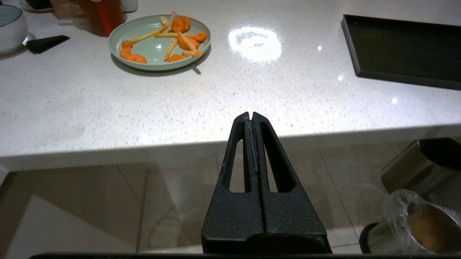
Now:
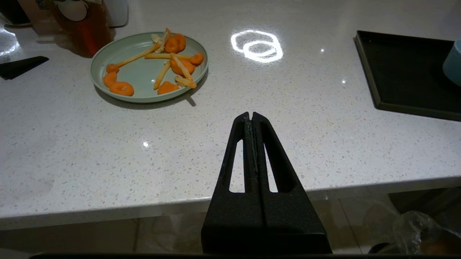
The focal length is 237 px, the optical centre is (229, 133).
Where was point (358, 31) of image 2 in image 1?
[344, 15]
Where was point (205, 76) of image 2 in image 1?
[208, 51]
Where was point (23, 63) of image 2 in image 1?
[48, 40]
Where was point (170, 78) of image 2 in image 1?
[178, 52]
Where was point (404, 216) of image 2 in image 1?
[393, 195]
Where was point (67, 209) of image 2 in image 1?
[97, 148]
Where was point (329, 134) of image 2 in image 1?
[315, 95]
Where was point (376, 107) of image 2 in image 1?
[357, 75]
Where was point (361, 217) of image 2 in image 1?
[355, 200]
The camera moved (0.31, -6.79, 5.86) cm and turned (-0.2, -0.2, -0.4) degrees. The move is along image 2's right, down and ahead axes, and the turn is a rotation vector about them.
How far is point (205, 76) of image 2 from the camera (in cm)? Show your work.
Same point in image 1: (208, 51)
Lens distortion: small
Without the rotation = (208, 51) rotated by (0.2, 0.2, 0.4) degrees = (209, 50)
Shift in y = 50 − 76 = -26 px
Pixels from centre = 50 − 133 = -83 px
Depth = (focal length × move down − pixels from centre × move ahead) ÷ shift = (237 × (-6.79) − (-83) × 5.86) ÷ (-26) = (-1609.23 − (-486.38)) ÷ (-26) = -1122.85 ÷ (-26) = 43.2 cm
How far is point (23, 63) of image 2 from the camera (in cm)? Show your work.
Same point in image 1: (48, 40)
Lens distortion: small
Without the rotation = (48, 40) rotated by (0.2, 0.2, 0.4) degrees = (50, 38)
Shift in x = 50 − 23 = 27 px
Pixels from centre = 50 − 229 = -179 px
Depth = (focal length × move right − pixels from centre × move ahead) ÷ shift = (237 × 0.31 − (-179) × 5.86) ÷ 27 = (73.47 − (-1048.94)) ÷ 27 = 1122.41 ÷ 27 = 41.6 cm
